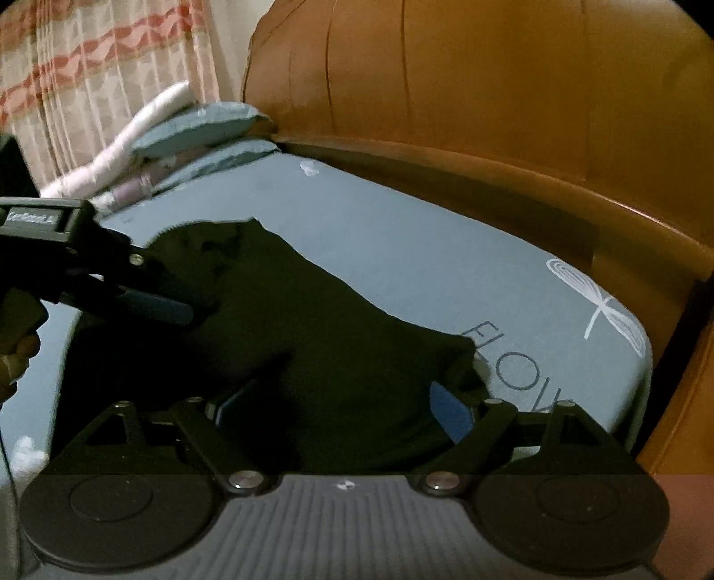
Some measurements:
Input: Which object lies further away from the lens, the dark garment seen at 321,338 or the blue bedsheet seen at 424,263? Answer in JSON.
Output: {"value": "blue bedsheet"}
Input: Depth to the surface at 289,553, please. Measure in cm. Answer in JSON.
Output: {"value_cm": 4}
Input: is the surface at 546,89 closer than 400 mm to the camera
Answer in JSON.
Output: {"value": true}
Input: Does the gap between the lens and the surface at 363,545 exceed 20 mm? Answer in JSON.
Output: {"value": true}
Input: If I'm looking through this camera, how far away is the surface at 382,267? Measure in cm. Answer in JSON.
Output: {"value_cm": 27}
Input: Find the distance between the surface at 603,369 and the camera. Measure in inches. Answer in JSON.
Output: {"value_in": 6}
